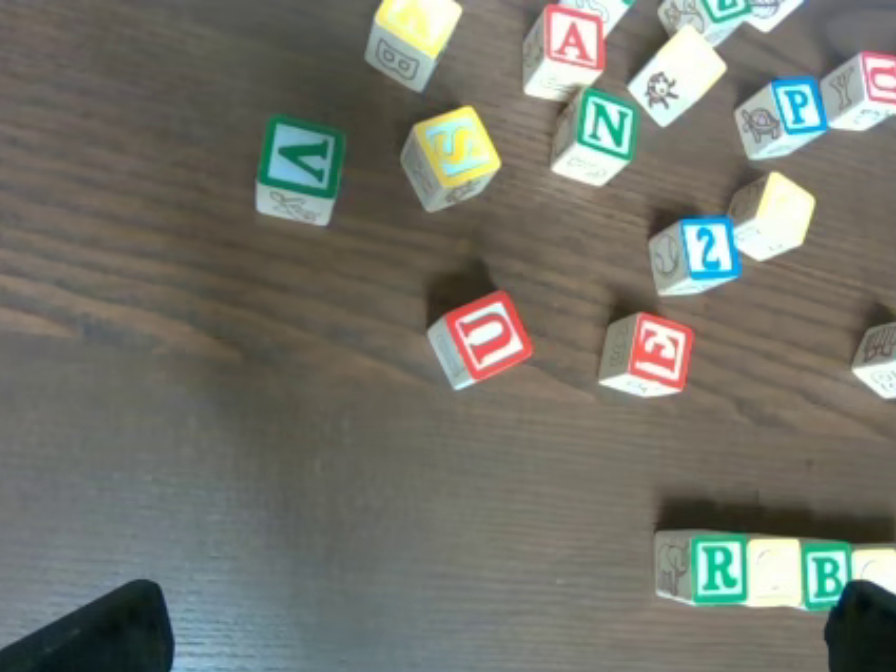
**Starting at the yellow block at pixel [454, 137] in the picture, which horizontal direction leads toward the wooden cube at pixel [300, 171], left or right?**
Left

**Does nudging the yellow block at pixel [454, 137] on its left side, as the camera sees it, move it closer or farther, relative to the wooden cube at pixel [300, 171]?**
Farther

